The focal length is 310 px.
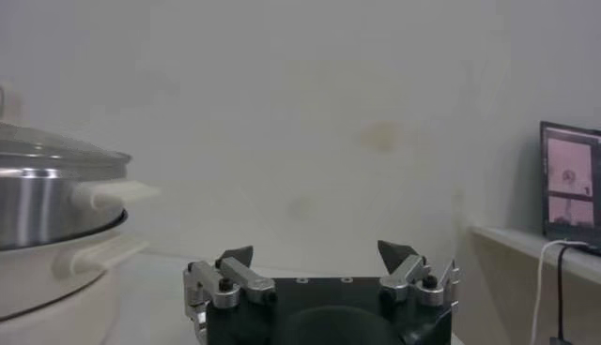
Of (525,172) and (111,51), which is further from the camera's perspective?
(525,172)

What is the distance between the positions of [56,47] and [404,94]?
0.733m

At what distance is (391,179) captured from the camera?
704 mm

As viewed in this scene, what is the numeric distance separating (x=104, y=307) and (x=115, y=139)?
1.338 ft

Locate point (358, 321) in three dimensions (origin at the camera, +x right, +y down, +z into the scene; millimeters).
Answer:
(23, 60, 130)

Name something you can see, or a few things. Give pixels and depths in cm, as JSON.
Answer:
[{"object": "laptop", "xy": [571, 184], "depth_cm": 68.1}, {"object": "steamer", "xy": [42, 202], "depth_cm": 25.4}]

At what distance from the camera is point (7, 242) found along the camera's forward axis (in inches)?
9.44

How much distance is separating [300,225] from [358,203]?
13.8 centimetres

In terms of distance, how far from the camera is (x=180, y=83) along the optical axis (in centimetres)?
64.7

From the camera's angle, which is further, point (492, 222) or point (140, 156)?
point (492, 222)

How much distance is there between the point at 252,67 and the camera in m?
0.659

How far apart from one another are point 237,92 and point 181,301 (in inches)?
16.49

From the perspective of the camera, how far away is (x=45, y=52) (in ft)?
2.021

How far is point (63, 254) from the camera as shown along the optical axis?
271mm

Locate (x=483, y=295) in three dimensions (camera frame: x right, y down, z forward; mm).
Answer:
(441, 288, 749)

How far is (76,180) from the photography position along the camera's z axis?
0.275 meters

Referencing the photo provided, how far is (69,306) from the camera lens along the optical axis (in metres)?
0.291
